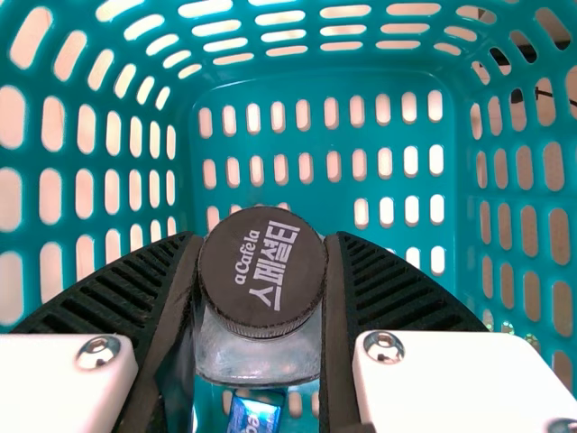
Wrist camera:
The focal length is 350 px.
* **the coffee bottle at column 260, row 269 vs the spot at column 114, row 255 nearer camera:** The coffee bottle at column 260, row 269.
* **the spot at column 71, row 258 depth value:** 154 mm.
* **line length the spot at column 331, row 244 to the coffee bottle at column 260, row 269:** 26 mm.
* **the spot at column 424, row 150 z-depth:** 248 mm.
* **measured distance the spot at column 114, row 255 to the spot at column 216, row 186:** 97 mm.
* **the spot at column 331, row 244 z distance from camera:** 115 mm.
